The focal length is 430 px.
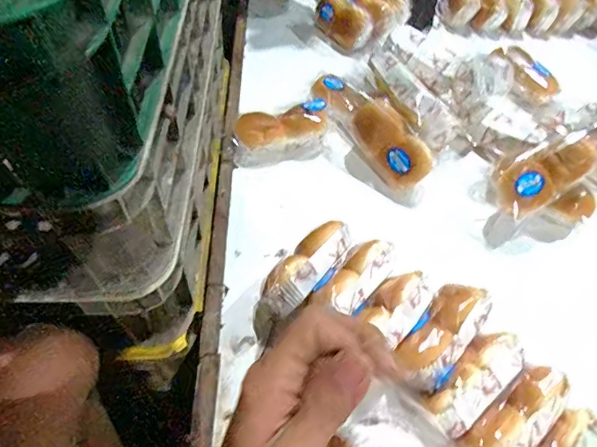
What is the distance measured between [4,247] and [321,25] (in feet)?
2.512

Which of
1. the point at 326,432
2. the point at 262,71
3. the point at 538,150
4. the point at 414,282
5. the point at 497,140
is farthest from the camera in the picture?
the point at 262,71

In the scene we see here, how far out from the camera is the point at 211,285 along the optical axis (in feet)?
1.803

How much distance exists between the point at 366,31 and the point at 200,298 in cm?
62.6

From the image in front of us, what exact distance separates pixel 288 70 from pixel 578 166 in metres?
0.549

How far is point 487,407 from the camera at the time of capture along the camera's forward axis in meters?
0.423

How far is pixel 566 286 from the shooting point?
23.06 inches

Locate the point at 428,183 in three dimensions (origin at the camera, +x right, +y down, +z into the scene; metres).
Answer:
(0.200, -0.061, 0.664)

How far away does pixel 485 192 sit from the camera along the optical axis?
2.191 feet

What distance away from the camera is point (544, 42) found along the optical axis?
0.945 m

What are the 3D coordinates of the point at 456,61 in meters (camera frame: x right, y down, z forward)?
(0.266, -0.272, 0.728)

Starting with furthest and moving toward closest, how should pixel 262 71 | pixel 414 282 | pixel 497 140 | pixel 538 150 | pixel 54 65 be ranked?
1. pixel 262 71
2. pixel 497 140
3. pixel 538 150
4. pixel 414 282
5. pixel 54 65

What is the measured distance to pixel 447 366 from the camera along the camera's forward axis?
1.487 feet

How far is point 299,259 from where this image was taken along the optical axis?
0.499 metres

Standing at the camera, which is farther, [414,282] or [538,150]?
[538,150]

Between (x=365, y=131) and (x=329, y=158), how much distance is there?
0.072 meters

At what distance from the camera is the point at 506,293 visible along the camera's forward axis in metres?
0.569

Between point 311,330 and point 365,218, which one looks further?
point 365,218

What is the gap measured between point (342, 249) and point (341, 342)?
32.4 centimetres

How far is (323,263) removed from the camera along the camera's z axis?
50.6 cm

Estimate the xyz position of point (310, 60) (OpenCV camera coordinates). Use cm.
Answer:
(2.5, -34.4, 91.1)

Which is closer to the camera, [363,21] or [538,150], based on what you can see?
[538,150]

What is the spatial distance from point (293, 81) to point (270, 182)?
0.995 ft
